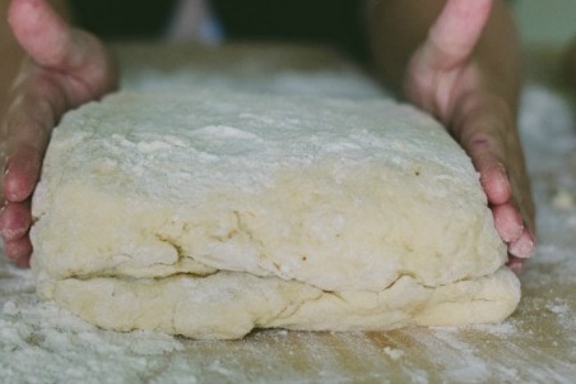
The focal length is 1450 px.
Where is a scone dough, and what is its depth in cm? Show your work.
Pixel: (264, 216)
Edge pixels: (35, 200), (497, 235)
Size in pixels = √((497 - 35)² + (235 - 200)²) = 463 px
Physical size ≈ 21.5 cm
Distance from the camera = focal length × physical size / size in pixels = 1450 × 21.5 / 463 = 67.3 cm
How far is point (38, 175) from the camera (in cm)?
70.7
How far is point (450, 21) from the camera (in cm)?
75.3
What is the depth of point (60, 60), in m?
0.77
